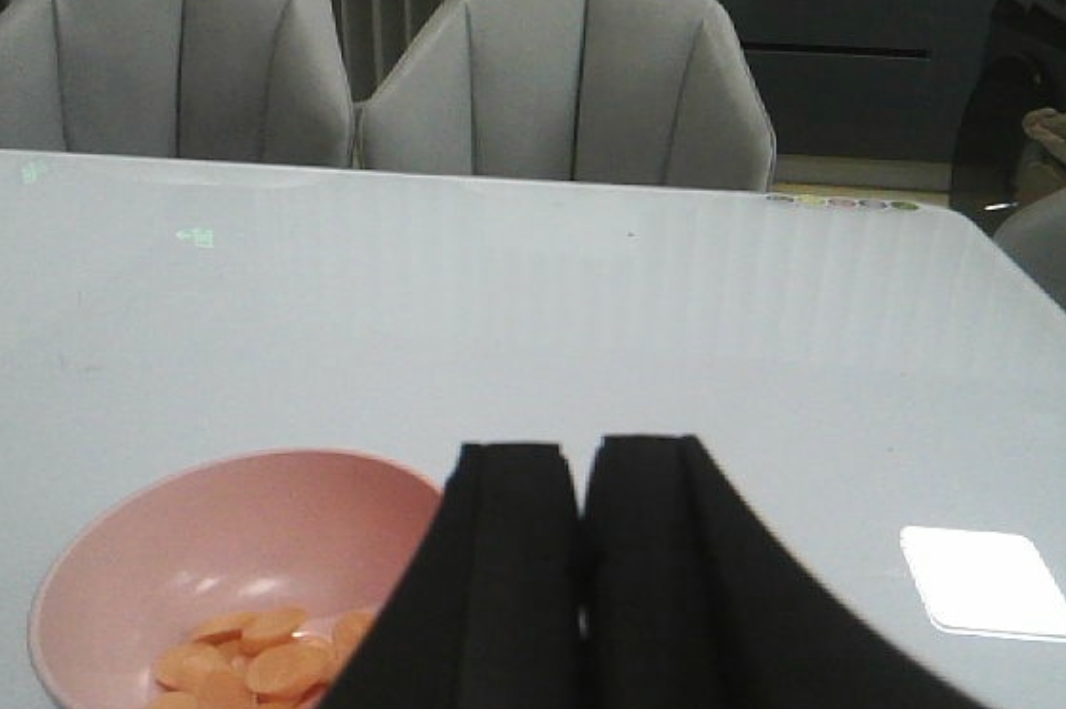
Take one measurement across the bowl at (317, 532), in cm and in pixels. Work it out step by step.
Physical span: about 13.4 cm
Edge pixels: (32, 664), (413, 471)
Apparent span = sqrt((413 - 32)^2 + (664 - 471)^2) = 427 px
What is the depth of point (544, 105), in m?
1.191
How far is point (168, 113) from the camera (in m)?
1.218
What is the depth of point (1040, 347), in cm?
62.0
